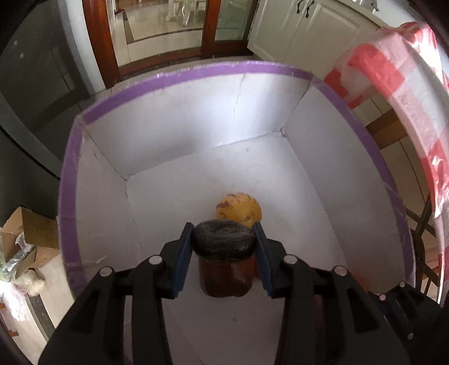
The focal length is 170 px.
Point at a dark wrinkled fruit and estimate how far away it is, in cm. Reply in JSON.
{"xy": [222, 241], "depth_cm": 9.6}
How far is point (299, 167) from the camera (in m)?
0.237
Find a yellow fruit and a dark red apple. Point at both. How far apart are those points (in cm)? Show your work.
Yellow fruit: pixel (238, 209), depth ≈ 16.0 cm
Dark red apple: pixel (224, 277), depth ≈ 12.5 cm
Gap in the image plane ≈ 5.4 cm
Depth gap = 16.0 - 12.5 = 3.5 cm
Distance = √(gap in the image plane² + depth gap²) = √(5.4² + 3.5²) = 6.4 cm
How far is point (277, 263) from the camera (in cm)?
7.6
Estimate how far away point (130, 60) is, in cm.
97.0
